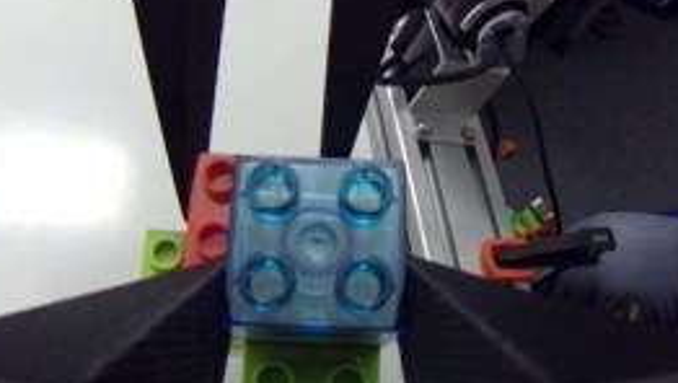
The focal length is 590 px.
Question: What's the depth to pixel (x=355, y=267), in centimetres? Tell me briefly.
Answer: 9.6cm, roughly.

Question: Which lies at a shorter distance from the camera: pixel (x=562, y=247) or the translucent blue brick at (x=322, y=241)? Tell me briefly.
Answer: Closer: the translucent blue brick at (x=322, y=241)

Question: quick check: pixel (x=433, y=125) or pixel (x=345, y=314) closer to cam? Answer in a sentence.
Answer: That's pixel (x=345, y=314).

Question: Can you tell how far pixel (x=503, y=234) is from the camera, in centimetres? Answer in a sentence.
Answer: It's roughly 39.2cm from the lens.

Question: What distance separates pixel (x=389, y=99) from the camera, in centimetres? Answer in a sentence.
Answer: It's roughly 42.1cm from the lens.

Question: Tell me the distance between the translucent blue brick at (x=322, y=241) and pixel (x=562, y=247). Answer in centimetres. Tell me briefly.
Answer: Looks like 30.8cm.

